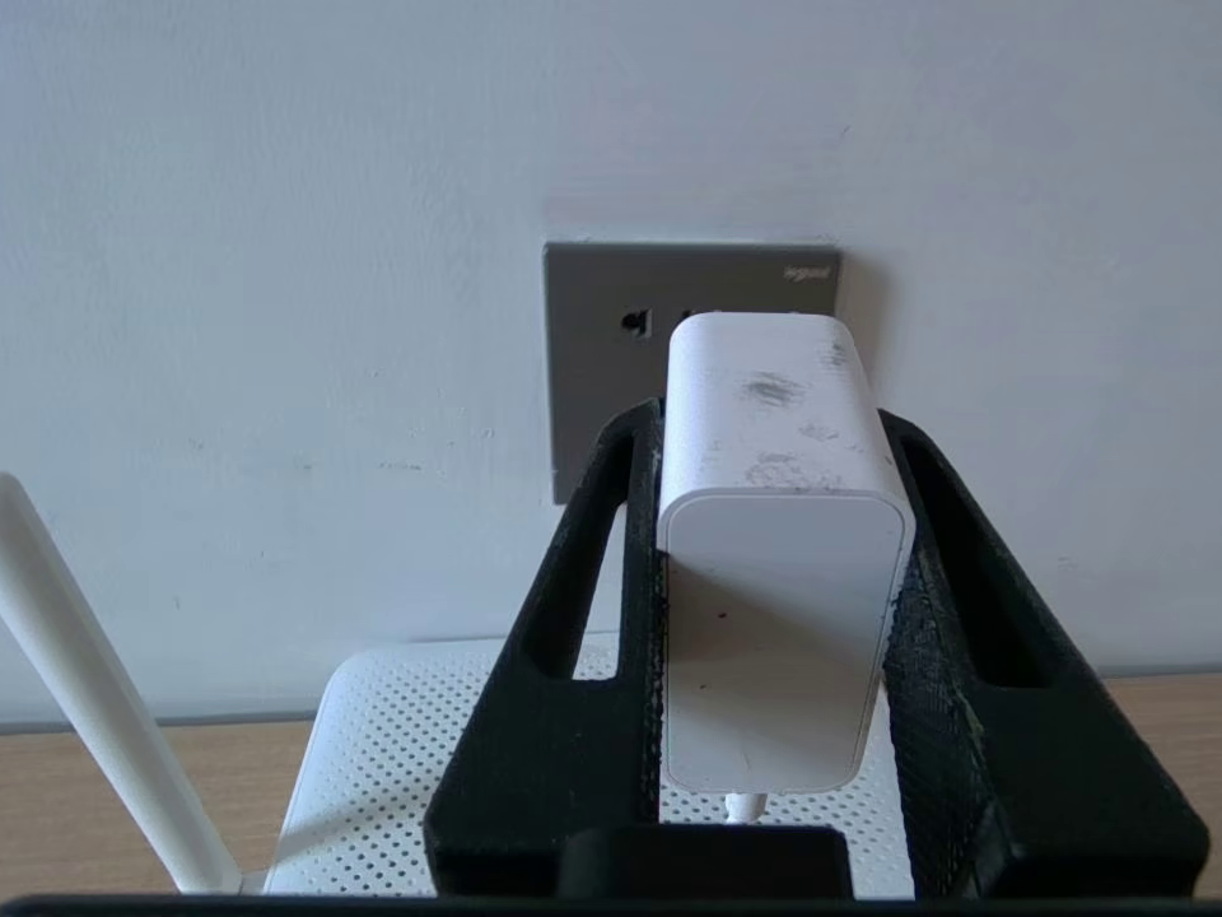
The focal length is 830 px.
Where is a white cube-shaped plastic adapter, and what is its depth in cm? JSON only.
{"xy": [782, 561], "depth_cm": 10.2}
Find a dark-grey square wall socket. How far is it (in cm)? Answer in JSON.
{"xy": [607, 355], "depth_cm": 25.4}
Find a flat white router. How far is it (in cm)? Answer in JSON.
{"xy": [387, 766], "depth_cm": 28.8}
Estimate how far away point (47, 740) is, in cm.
33.8
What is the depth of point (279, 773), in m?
0.293
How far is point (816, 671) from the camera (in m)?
0.114
